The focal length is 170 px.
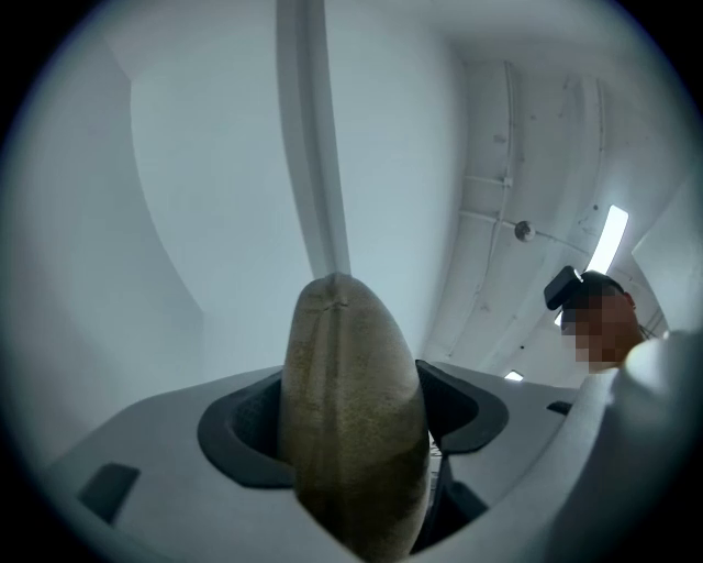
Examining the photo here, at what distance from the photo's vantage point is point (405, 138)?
0.800 m

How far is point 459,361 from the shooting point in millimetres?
2790

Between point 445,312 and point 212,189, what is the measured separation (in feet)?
10.269

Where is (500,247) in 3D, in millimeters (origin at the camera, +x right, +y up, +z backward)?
(1718, 399, -1623)

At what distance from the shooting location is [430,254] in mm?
1602

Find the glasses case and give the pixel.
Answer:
(352,430)

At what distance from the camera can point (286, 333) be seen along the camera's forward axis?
1029mm

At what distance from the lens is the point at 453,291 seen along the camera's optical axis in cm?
237.2

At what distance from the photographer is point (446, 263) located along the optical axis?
6.754 feet

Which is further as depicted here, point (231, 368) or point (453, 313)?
point (453, 313)

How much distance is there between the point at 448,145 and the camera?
1096 mm

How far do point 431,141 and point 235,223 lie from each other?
135.5 centimetres

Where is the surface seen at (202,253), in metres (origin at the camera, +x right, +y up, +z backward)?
(-0.668, 0.119, -0.562)

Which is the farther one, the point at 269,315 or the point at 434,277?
the point at 434,277

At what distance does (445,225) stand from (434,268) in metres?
0.499

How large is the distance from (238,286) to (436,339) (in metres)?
3.376

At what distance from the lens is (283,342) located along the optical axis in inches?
41.16

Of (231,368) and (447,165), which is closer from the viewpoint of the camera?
(231,368)
